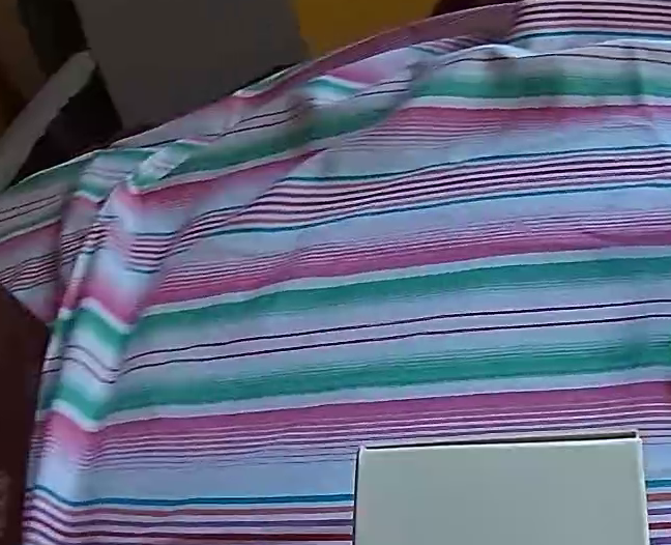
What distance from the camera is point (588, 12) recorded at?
348mm

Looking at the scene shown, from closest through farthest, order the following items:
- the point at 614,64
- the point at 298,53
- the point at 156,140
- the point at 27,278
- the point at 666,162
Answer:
1. the point at 666,162
2. the point at 614,64
3. the point at 27,278
4. the point at 156,140
5. the point at 298,53

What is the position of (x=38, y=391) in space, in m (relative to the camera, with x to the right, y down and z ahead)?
(-0.171, 0.053, 0.331)

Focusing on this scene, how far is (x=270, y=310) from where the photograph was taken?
292 millimetres

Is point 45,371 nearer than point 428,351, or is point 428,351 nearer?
point 428,351

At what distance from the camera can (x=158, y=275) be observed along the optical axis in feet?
1.16

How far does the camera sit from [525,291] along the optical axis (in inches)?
9.72

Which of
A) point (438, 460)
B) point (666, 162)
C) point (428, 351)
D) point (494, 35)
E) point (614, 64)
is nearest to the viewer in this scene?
point (438, 460)

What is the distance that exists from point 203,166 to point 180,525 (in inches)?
9.73

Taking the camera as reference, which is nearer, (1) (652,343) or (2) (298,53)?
(1) (652,343)

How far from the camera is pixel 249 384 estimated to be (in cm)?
26.6

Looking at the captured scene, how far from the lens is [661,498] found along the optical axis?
0.553 feet

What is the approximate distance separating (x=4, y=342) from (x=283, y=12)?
0.70 metres

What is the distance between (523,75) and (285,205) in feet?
0.47

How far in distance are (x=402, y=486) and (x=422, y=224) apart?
0.21m

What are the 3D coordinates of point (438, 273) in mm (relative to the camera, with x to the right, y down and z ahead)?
(44, 0, 271)

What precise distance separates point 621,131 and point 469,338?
5.76 inches

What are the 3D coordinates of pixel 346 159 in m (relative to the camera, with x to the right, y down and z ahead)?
(0.004, -0.061, 0.339)

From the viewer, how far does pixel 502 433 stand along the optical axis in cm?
20.6

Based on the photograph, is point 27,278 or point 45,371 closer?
point 45,371

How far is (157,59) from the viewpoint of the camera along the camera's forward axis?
0.98m

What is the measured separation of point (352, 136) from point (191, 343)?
140 millimetres

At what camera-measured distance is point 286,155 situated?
379 mm
